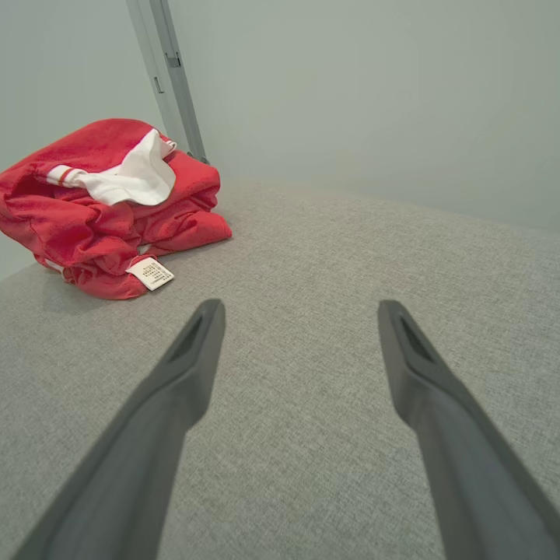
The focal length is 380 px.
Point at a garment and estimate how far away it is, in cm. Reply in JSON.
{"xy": [99, 203], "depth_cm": 32.2}
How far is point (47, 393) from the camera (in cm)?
26.0
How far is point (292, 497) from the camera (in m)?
0.176
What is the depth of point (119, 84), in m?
0.849
